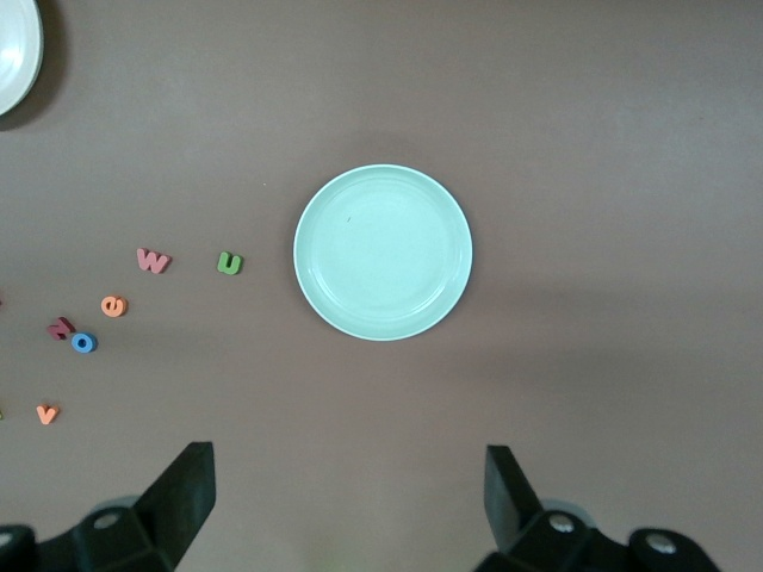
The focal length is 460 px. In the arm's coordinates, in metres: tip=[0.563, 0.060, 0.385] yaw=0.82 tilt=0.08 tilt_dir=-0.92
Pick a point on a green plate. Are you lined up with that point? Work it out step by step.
Green plate: at (382, 250)
Spot straight below the gripper: (376, 274)
Offset right in the image ≈ 0.007 m
Offset up in the image ≈ 0.027 m
Image right, in the arm's axes = (cos(yaw), sin(yaw)) = (cos(0.82), sin(0.82)) = (0.682, 0.731)
Image up, in the arm's axes = (-sin(yaw), cos(yaw)) = (-0.731, 0.682)
Move = offset right * image right + offset up * image up = 0.007 * (0.682, 0.731) + 0.027 * (-0.731, 0.682) = (-0.015, 0.024) m
New position = tip + move = (0.563, 0.060) + (-0.015, 0.024) = (0.548, 0.084) m
Length of the move = sqrt((-0.015)^2 + 0.024^2) = 0.028 m
Lined up (within 0.02 m)? 0.028 >= 0.02, so no
